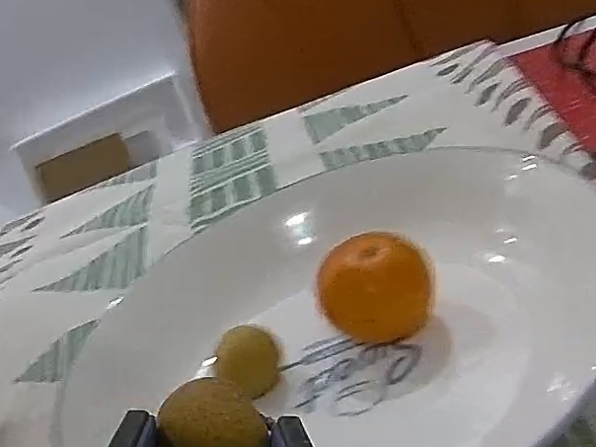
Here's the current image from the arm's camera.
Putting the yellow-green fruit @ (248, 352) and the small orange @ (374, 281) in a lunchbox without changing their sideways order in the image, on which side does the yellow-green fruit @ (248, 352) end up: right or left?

left

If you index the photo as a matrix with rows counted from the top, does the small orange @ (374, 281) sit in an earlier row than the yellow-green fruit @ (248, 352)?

yes

